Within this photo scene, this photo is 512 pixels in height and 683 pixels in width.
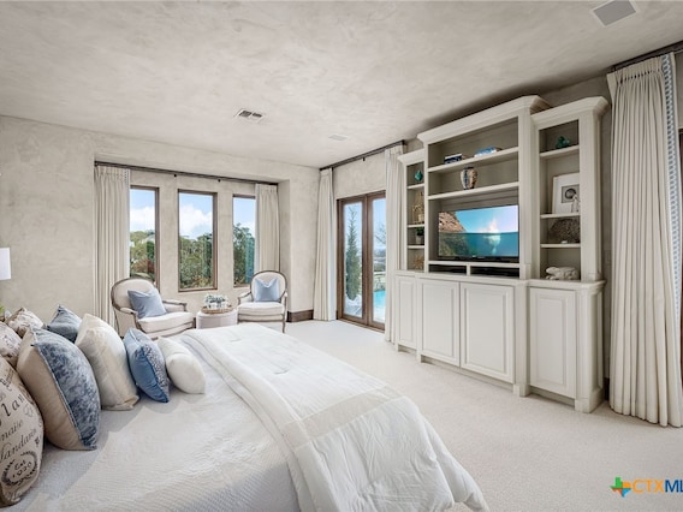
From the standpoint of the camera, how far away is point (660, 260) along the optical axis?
8.71ft

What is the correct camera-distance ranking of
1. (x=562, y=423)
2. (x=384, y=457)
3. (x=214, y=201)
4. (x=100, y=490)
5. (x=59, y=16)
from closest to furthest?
1. (x=100, y=490)
2. (x=384, y=457)
3. (x=59, y=16)
4. (x=562, y=423)
5. (x=214, y=201)

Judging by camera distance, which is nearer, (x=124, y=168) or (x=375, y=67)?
(x=375, y=67)

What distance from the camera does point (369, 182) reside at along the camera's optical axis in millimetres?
5502

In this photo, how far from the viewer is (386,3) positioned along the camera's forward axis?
210 centimetres

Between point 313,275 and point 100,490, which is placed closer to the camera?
point 100,490

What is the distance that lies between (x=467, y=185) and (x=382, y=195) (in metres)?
1.82

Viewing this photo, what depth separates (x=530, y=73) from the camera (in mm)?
3024

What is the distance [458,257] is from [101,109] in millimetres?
4131

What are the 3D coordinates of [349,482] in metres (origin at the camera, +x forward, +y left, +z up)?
(1.27, -0.03, -0.82)

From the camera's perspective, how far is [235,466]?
1154 mm

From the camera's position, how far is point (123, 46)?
246cm

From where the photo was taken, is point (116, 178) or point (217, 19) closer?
point (217, 19)

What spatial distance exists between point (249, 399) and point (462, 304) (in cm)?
260

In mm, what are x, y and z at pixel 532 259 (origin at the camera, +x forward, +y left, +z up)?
(3286, -1748, -28)

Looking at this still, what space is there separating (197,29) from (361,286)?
14.4 ft

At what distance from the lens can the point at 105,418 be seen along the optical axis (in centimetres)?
143

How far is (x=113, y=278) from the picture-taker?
4670mm

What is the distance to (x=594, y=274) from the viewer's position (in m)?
2.95

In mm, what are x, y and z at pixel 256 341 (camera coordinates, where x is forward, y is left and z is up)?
(2428, 598, -603)

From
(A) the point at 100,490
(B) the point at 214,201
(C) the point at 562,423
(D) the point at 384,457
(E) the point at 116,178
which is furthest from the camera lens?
(B) the point at 214,201

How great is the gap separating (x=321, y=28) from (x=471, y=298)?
2.67 meters

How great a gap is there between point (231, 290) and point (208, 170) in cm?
204
